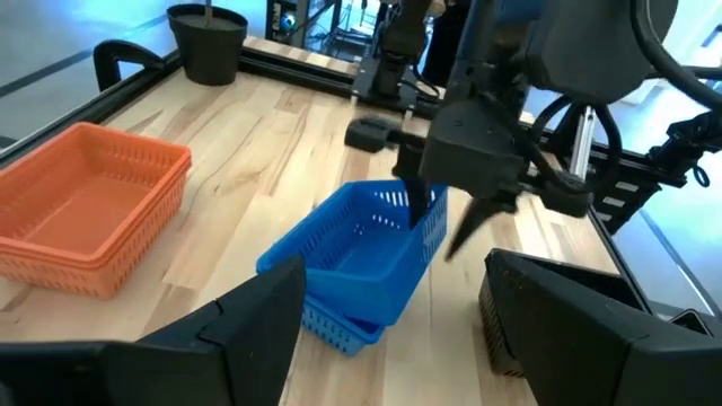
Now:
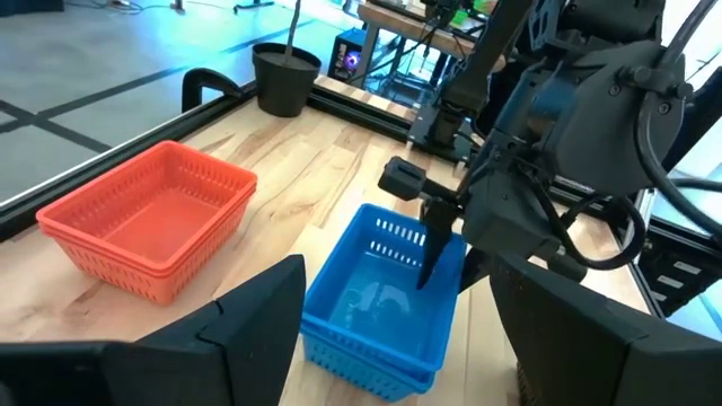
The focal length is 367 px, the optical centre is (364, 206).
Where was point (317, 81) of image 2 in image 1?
[248, 43]
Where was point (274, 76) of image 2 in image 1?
[198, 41]
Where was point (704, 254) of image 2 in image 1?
[641, 171]
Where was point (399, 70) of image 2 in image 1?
[340, 26]
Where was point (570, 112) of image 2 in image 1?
moved
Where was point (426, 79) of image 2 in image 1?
[369, 33]
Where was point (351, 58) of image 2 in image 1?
[287, 18]
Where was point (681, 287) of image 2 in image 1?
[623, 205]
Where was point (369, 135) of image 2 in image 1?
[311, 95]
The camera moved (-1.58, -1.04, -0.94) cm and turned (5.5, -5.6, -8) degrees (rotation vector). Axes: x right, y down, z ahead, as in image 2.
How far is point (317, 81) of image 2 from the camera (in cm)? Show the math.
Same point in image 1: (248, 43)
Lens distortion: small
Without the rotation = (248, 43) rotated by (-5.5, 5.6, 8) degrees = (310, 75)
Parallax in x = 310 - 317 = -7 px, too small to triangulate
Depth by eye: about 84.4 cm
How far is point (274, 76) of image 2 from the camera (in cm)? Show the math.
Same point in image 1: (198, 41)
Lens distortion: small
Without the rotation = (198, 41) rotated by (-5.5, 5.6, 8) degrees = (265, 69)
Parallax in x = 265 - 274 = -9 px, too small to triangulate
Depth by eye: about 61.2 cm
